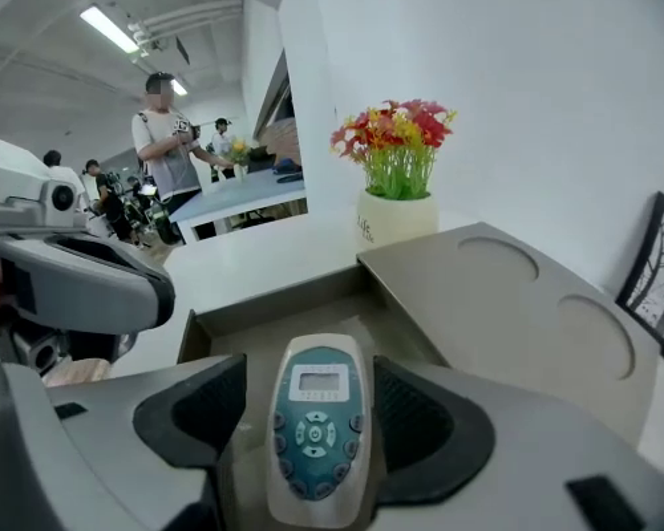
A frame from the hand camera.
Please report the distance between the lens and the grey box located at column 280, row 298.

17.6cm

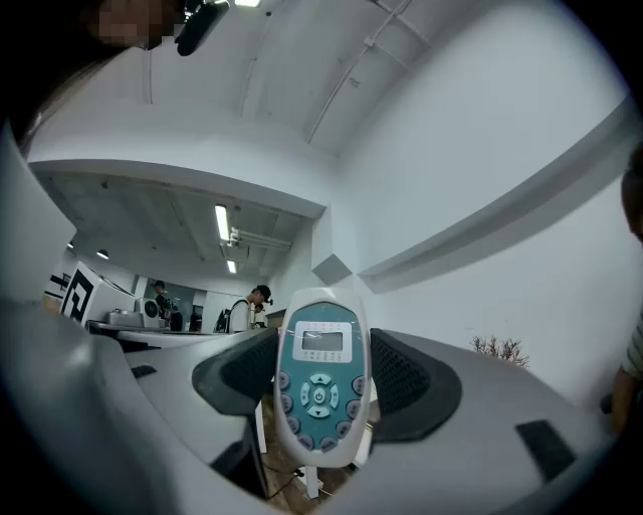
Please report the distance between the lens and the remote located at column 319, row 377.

7.0cm

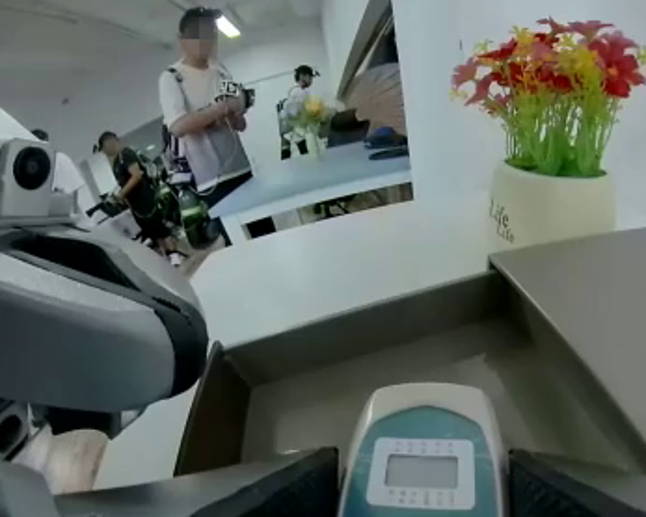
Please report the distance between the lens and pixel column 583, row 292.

8.9cm

